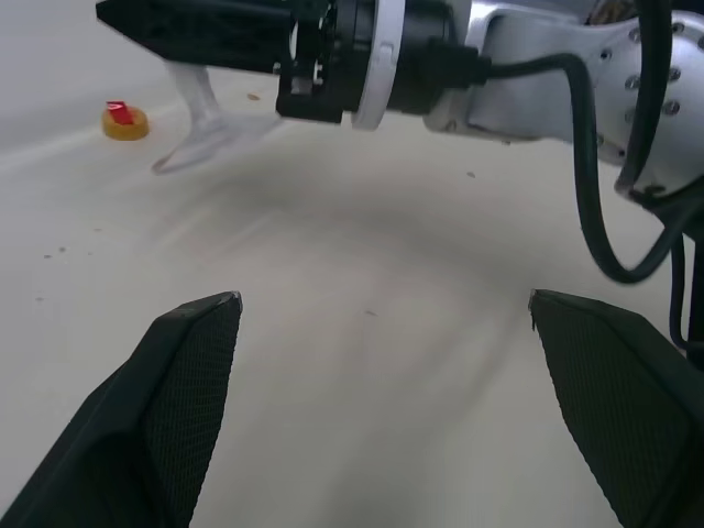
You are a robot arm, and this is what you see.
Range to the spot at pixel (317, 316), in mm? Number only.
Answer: 230
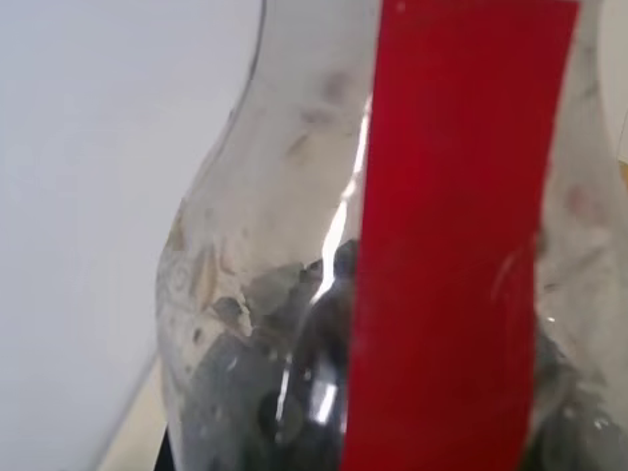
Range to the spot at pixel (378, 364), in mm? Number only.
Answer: 91
